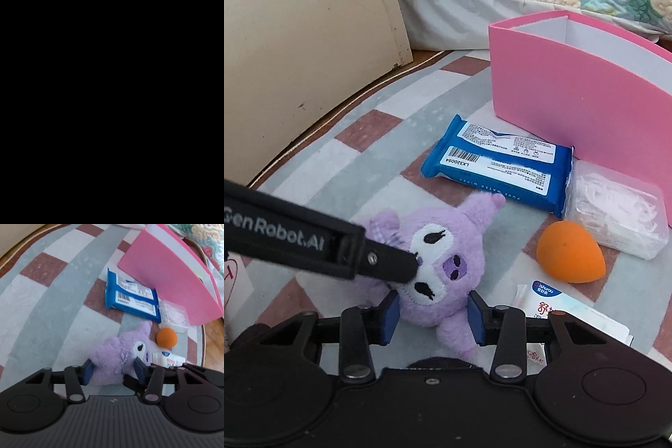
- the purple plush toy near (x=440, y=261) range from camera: 14.0 cm
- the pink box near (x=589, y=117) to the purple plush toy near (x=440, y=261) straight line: 17.3 cm
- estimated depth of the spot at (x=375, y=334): 8.6 cm
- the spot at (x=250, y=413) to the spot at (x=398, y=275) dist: 9.3 cm
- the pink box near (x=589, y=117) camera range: 18.3 cm
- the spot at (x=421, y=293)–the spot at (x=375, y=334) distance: 5.2 cm
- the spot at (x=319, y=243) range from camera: 7.2 cm
